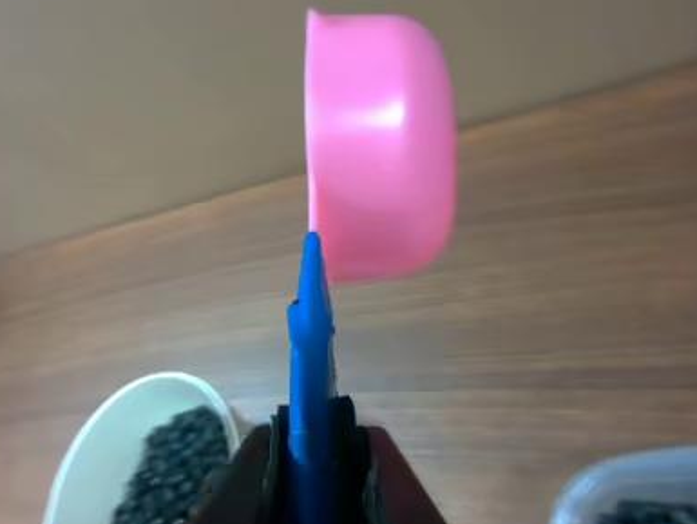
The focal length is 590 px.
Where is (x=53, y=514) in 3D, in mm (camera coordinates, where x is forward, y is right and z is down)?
(406, -207, 176)

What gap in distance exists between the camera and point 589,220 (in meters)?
0.43

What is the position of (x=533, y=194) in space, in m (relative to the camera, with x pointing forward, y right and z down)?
(0.458, 0.142, -0.052)

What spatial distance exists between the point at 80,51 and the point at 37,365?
1.263 ft

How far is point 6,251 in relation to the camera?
0.84 m

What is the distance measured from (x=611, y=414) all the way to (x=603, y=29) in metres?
0.27

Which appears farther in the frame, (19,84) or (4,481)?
(4,481)

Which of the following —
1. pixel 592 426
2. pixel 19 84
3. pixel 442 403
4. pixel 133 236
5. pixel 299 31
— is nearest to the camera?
pixel 592 426

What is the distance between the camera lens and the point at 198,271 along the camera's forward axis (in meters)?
0.61

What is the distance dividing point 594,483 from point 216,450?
0.25 meters

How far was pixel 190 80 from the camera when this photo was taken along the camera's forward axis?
50.5cm

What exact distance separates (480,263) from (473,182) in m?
0.08

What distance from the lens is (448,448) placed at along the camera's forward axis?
0.40 m

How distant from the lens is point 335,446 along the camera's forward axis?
8.0 centimetres

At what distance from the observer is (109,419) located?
433 millimetres

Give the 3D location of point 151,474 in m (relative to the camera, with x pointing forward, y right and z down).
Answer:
(0.433, -0.146, 0.156)

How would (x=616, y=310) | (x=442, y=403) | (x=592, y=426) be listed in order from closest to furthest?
1. (x=592, y=426)
2. (x=616, y=310)
3. (x=442, y=403)

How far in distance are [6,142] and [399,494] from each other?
67.5 cm

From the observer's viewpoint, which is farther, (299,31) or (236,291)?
(236,291)

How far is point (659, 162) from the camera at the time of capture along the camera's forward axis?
42.0cm

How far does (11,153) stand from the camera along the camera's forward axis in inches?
24.63

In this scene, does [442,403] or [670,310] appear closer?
[670,310]

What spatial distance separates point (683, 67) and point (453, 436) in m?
0.32
